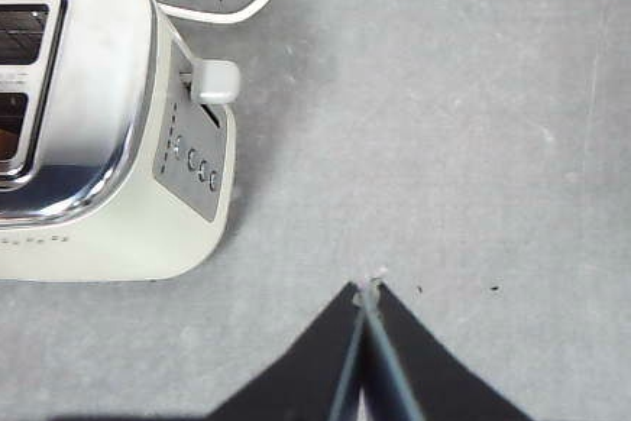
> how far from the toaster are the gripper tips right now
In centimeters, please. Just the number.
24.2
